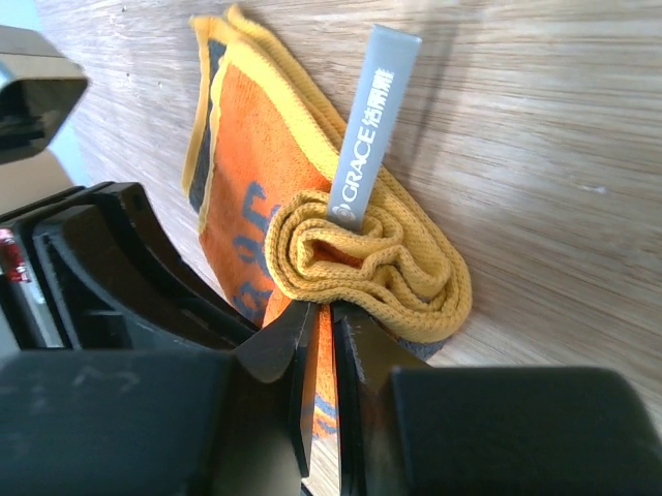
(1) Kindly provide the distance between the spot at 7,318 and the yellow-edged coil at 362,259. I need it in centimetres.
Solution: 12.5 centimetres
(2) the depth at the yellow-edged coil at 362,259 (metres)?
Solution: 0.124 metres
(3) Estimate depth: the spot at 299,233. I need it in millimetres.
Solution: 124 millimetres
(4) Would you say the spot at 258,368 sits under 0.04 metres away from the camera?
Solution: Nope
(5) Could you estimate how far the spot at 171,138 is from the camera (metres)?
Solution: 0.278 metres
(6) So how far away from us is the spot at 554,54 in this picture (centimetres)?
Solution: 8.4 centimetres
